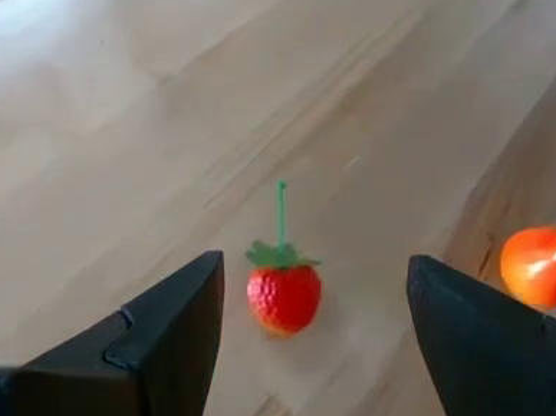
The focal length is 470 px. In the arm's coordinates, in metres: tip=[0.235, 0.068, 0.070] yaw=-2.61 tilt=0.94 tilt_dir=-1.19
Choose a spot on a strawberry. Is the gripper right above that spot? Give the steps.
Strawberry: pixel (282, 293)
Going straight down, the gripper lands at: (267, 351)
Gap right in the picture: about 0.002 m
Gap up in the picture: about 0.016 m
Picture right, in the arm's axes = (cos(yaw), sin(yaw)) = (cos(-2.61), sin(-2.61)) = (-0.862, -0.507)
Picture up, in the arm's axes = (-sin(yaw), cos(yaw)) = (0.507, -0.862)
Move = gap right * picture right + gap up * picture up = 0.002 * (-0.862, -0.507) + 0.016 * (0.507, -0.862) = (0.006, -0.015) m
Goal = tip + move = (0.235, 0.068) + (0.006, -0.015) = (0.241, 0.053) m
Distance to move = sqrt(0.006^2 + (-0.015)^2) = 0.016 m
Lined up (within 0.02 m)? 0.016 < 0.02, so yes
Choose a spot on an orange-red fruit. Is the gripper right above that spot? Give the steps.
Orange-red fruit: pixel (546, 266)
Going straight down, the gripper lands at: (267, 351)
Gap right in the picture: about 0.097 m
Gap up in the picture: about 0.027 m
Picture right, in the arm's axes = (cos(yaw), sin(yaw)) = (cos(-2.61), sin(-2.61)) = (-0.862, -0.507)
Picture up, in the arm's axes = (-sin(yaw), cos(yaw)) = (0.507, -0.862)
Move = gap right * picture right + gap up * picture up = 0.097 * (-0.862, -0.507) + 0.027 * (0.507, -0.862) = (-0.070, -0.072) m
Goal = tip + move = (0.235, 0.068) + (-0.070, -0.072) = (0.165, -0.004) m
Distance to move = sqrt((-0.070)^2 + (-0.072)^2) = 0.100 m
Lined up (within 0.02 m)? 0.100 >= 0.02, so no
